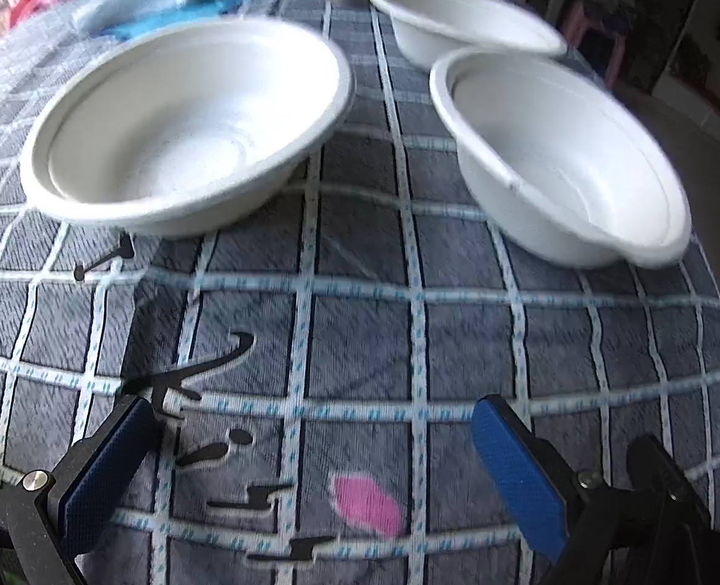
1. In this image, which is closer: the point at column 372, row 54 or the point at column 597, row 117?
point at column 597, row 117
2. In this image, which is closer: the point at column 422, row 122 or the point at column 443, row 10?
point at column 422, row 122
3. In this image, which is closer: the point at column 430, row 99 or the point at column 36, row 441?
point at column 36, row 441
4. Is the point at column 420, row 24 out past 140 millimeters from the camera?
Yes.
